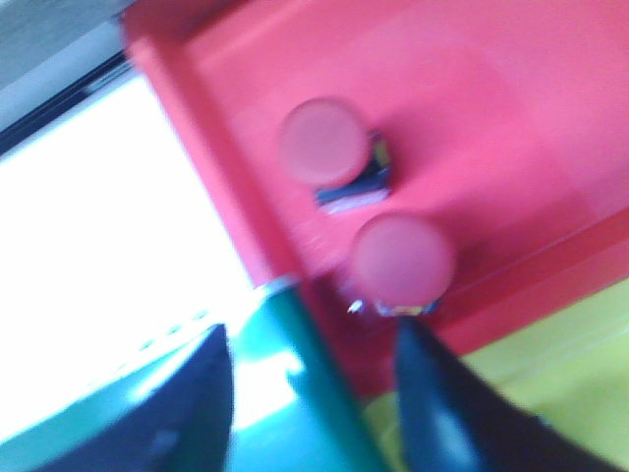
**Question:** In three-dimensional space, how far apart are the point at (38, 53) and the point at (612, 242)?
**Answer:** roughly 28.7 cm

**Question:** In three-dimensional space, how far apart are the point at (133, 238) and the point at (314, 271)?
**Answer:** roughly 11.3 cm

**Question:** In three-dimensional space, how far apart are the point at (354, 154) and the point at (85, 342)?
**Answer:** roughly 20.5 cm

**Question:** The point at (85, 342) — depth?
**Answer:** 28.7 cm or so.

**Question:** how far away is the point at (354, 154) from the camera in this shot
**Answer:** 18.4 cm from the camera.

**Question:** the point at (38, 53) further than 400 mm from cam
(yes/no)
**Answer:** no

